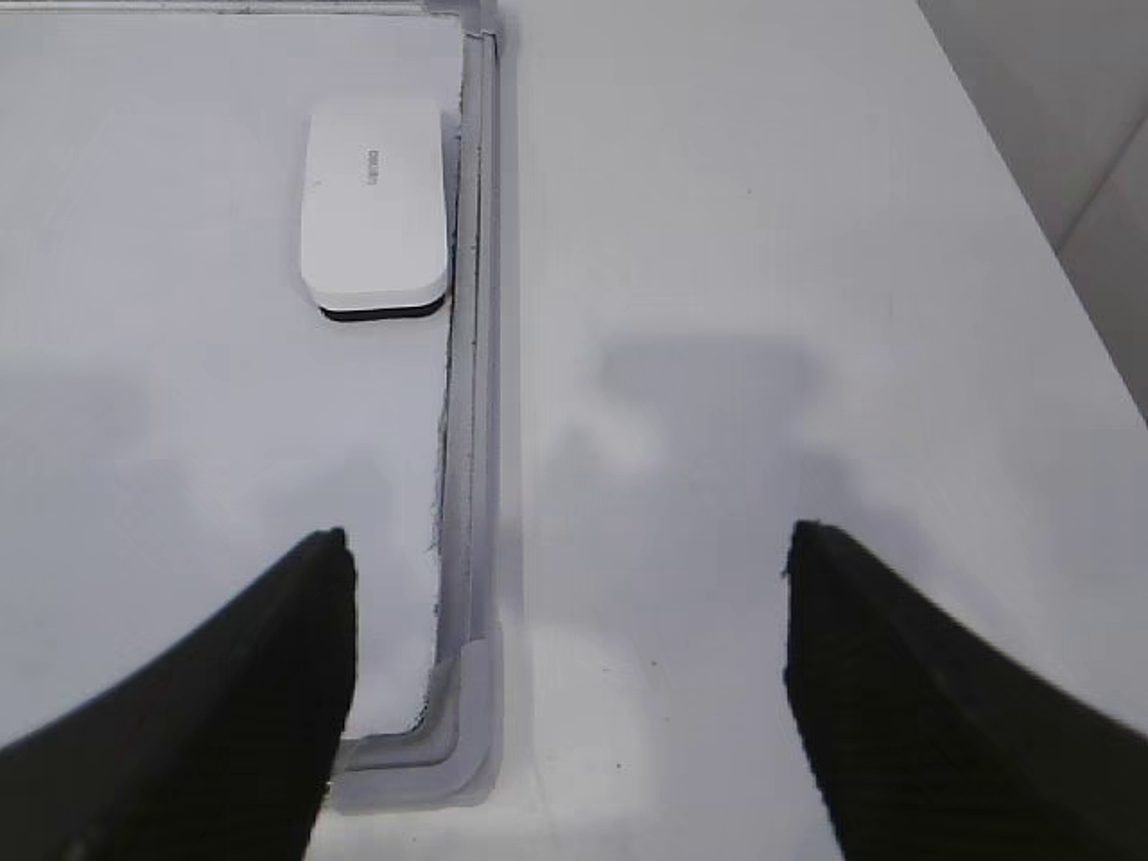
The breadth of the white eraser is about 6.3 cm.
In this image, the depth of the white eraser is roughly 38.4 cm.
